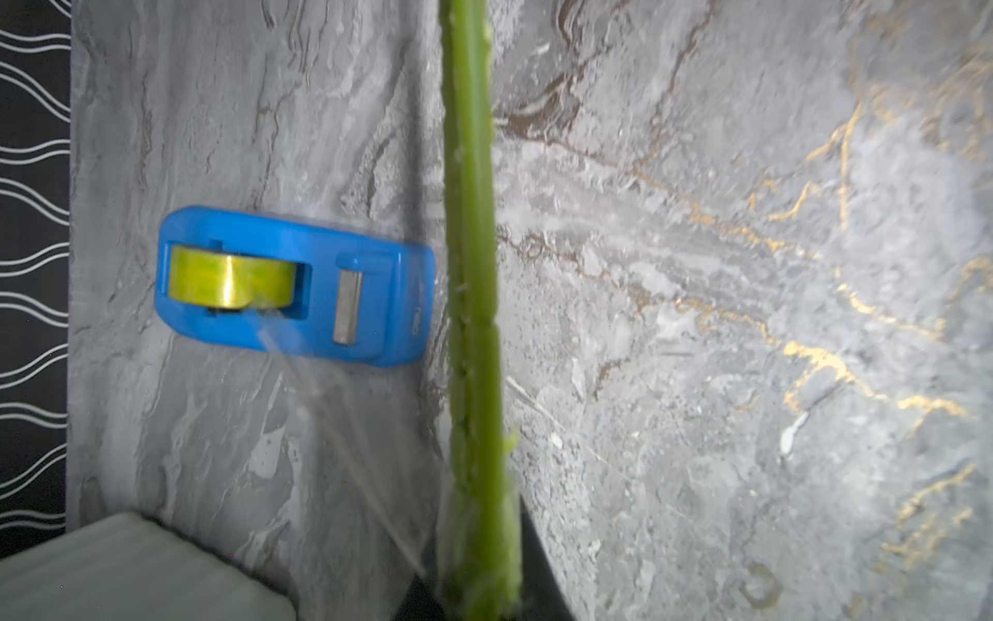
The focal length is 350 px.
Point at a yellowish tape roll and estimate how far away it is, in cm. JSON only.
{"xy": [212, 279], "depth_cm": 12.8}
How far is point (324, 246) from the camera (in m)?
0.139
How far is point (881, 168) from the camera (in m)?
0.104
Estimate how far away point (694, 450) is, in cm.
12.5
